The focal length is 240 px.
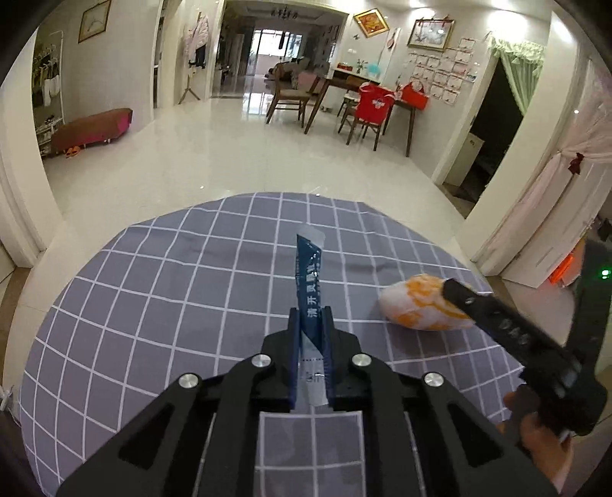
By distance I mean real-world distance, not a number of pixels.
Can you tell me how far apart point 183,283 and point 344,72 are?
13.798 ft

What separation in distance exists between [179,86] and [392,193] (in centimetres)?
361.9

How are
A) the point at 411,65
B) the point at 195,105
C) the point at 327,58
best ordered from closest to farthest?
the point at 411,65, the point at 195,105, the point at 327,58

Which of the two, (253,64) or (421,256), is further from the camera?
(253,64)

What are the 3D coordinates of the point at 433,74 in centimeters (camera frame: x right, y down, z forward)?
(158.3, -226.5, 196.8)

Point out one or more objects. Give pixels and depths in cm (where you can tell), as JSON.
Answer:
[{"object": "grey-blue cloth", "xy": [172, 291], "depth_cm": 17.0}, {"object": "green striped curtain", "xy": [520, 69]}, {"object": "narrow blue sachet", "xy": [308, 275], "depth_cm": 12.6}, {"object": "wooden dining table", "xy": [337, 83], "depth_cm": 208.6}, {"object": "glossy white tiled floor", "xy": [214, 153], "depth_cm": 174.7}]

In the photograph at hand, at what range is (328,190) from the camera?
5.470 feet

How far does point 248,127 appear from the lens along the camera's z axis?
7.545 ft

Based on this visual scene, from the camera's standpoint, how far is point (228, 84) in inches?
138.89

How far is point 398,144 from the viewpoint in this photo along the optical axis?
2.877 meters

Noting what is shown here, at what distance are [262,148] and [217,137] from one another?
1.658 ft

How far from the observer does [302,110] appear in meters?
2.460

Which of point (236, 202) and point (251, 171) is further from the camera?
point (251, 171)

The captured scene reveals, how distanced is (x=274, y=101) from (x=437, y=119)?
1943 millimetres

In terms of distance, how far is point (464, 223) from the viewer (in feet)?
5.131

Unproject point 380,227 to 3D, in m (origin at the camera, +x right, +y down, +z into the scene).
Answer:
(0.090, -0.034, 0.280)

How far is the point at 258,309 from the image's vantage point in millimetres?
178

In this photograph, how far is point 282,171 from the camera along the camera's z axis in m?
1.730
